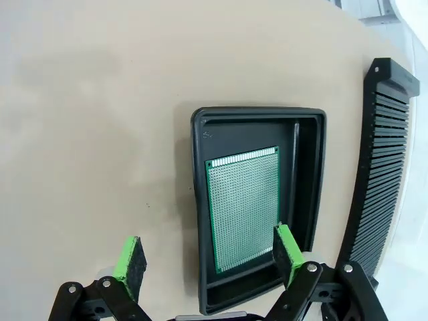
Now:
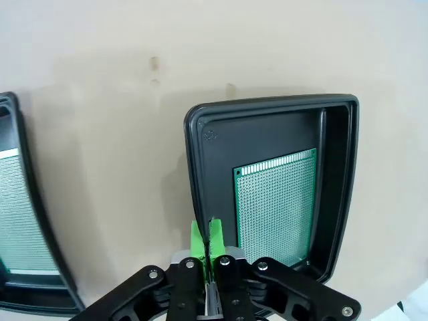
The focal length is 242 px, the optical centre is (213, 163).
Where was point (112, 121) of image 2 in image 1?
out of view
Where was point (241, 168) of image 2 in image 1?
moved
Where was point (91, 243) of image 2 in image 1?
out of view
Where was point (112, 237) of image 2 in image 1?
out of view
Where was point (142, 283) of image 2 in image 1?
on the gripper
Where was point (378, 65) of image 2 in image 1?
[45, 106]
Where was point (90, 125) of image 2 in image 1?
out of view
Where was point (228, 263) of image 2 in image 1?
on the gripper
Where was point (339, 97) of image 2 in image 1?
moved
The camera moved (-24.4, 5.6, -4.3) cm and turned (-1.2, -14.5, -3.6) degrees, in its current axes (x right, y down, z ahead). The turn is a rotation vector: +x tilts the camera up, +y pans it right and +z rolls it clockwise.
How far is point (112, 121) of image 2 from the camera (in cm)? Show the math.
Same point in image 1: out of view, so can't triangulate
Estimated depth ≈ 15.5 cm
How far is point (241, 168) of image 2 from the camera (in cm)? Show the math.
Same point in image 1: it moved, so can't triangulate
Estimated depth ≈ 15.8 cm
